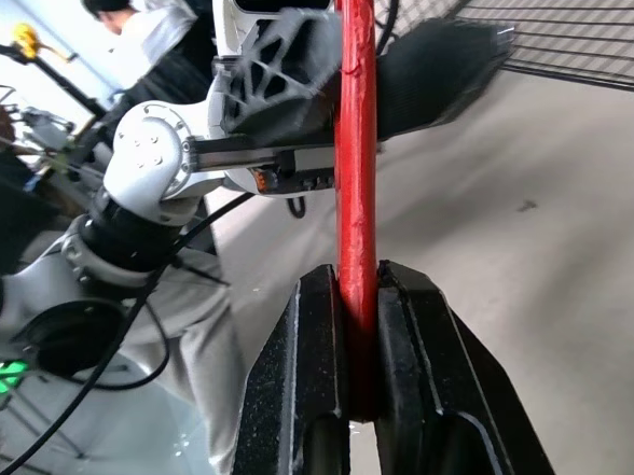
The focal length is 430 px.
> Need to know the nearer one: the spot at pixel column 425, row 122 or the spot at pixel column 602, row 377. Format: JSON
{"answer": "spot at pixel column 425, row 122"}
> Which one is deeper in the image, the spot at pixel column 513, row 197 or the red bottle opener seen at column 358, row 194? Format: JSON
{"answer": "spot at pixel column 513, row 197"}
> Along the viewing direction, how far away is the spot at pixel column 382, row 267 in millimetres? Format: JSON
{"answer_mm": 90}
